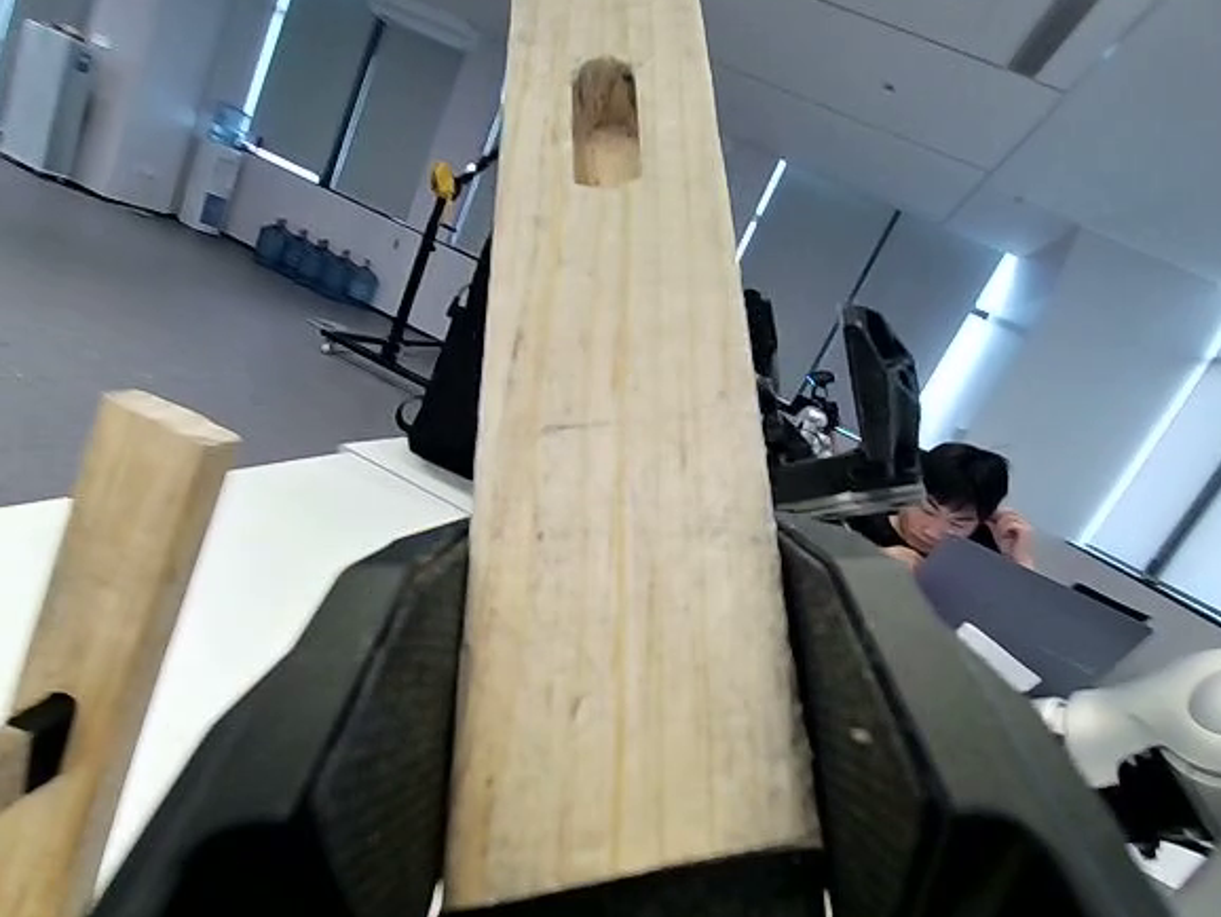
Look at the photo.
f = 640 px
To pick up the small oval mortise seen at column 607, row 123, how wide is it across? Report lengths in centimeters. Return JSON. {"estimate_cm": 1.2}
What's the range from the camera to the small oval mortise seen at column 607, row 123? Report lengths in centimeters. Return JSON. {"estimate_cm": 11.4}
